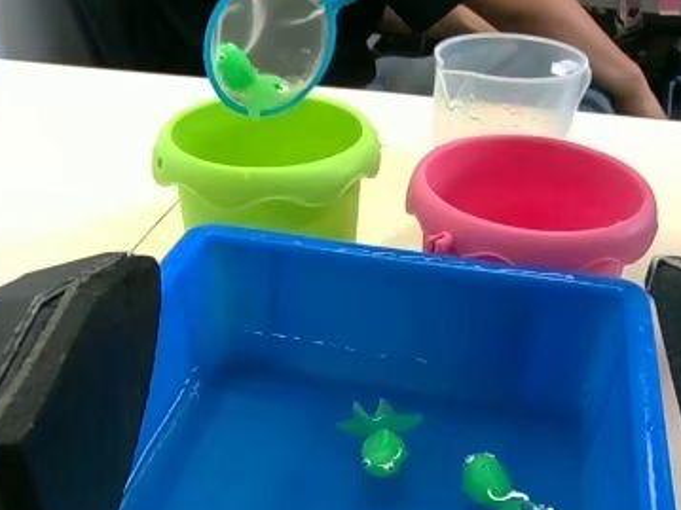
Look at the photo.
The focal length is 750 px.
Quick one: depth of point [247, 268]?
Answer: 32.3 centimeters
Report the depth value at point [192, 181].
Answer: 35.7 centimeters
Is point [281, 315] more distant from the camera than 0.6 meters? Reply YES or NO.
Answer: NO
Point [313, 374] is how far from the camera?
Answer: 33.6 centimeters
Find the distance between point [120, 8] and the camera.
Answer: 114.5 centimeters
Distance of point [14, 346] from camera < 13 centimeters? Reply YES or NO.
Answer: YES
